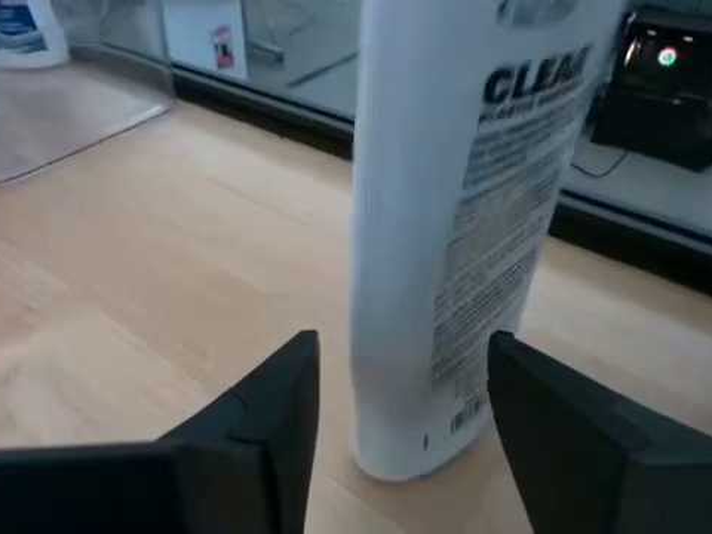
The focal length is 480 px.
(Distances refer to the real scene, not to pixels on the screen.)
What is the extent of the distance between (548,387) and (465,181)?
0.123 feet

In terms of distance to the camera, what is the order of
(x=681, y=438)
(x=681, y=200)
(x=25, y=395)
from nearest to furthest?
(x=681, y=438)
(x=25, y=395)
(x=681, y=200)

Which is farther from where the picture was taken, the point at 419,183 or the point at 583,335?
the point at 583,335

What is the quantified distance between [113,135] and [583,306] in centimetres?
32.0

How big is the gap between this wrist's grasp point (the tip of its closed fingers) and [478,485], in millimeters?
74

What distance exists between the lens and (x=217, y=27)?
6.217 feet

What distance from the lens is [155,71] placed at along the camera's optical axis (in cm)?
34.4

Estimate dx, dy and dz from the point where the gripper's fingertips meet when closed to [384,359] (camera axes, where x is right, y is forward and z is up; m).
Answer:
(-0.006, -0.001, -0.002)

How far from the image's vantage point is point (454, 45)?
0.07m

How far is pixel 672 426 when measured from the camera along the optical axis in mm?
64

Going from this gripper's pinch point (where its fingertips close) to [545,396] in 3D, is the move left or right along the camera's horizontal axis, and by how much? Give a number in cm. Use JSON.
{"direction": "right", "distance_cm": 1.8}

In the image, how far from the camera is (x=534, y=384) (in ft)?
0.27

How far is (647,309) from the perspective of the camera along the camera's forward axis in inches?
8.31

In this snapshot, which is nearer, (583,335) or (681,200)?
(583,335)

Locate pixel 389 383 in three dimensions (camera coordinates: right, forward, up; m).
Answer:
(0.008, 0.112, -0.027)

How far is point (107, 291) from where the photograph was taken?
22.2 cm

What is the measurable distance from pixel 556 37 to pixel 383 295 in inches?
2.20

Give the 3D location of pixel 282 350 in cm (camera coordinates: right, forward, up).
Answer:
(-1.4, 9.3, -1.6)

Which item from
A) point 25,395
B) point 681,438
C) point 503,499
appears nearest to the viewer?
point 681,438

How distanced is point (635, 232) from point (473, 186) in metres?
0.18

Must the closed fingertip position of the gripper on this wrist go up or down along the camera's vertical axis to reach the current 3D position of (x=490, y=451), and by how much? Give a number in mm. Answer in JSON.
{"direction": "down", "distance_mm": 44}

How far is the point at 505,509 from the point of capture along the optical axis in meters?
0.15

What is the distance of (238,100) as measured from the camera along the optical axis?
1.121ft

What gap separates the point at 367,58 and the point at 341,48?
10.374 feet

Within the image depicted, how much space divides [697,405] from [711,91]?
2.17 m

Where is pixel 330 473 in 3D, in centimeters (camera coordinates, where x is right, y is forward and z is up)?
(-0.8, 15.7, -6.8)

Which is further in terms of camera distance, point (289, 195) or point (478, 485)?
point (289, 195)
